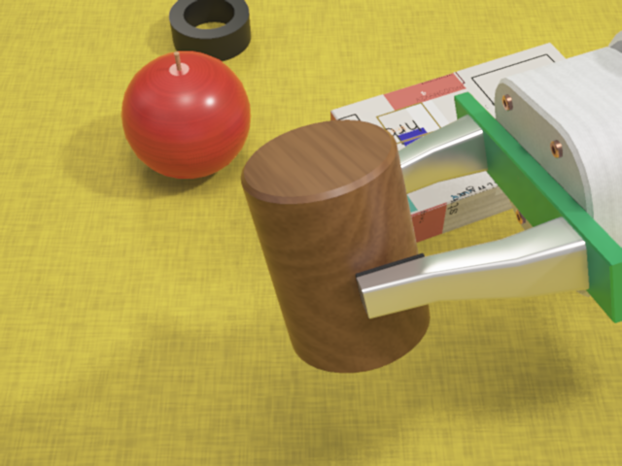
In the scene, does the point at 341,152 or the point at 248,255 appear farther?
the point at 248,255

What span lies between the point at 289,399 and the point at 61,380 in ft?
0.343

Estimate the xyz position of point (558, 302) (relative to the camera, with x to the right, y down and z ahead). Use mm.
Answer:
(120, 34, 424)

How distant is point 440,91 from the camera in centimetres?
48.5

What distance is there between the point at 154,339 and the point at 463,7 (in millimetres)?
309

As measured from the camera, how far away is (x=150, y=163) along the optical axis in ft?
1.489

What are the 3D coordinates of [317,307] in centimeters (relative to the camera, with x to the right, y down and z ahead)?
(0.2, 2.1, 24.4)

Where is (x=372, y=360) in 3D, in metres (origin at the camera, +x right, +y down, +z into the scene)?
(0.018, 0.037, 0.253)

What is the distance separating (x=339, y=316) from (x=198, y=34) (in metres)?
0.328

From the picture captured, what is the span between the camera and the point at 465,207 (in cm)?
44.2

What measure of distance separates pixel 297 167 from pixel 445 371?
0.632 ft

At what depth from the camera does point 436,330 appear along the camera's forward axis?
0.414 metres

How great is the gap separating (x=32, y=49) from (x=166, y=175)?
15.9 centimetres

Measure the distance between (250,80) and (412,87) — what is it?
104 mm

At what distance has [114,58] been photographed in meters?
0.545

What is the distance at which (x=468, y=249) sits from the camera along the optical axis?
0.761 ft

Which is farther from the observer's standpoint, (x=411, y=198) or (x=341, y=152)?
(x=411, y=198)

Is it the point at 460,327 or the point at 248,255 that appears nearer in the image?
the point at 460,327

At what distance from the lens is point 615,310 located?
8.50 inches

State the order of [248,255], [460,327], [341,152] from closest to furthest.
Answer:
[341,152] < [460,327] < [248,255]

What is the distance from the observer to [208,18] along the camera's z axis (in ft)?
1.853

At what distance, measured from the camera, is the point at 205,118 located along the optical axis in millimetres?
435

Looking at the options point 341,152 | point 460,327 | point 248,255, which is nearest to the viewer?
point 341,152
